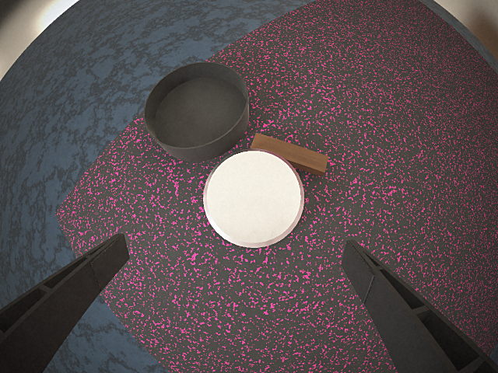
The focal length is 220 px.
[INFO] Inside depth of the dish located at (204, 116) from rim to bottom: 1 inch
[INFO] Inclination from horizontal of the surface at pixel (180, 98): 0°
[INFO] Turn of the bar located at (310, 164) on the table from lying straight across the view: 19°
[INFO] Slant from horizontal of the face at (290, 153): 0°
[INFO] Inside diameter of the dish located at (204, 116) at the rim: 4 inches
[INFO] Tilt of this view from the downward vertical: 14°
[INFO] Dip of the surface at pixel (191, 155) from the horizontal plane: 90°
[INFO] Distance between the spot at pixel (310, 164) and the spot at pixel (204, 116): 5 inches
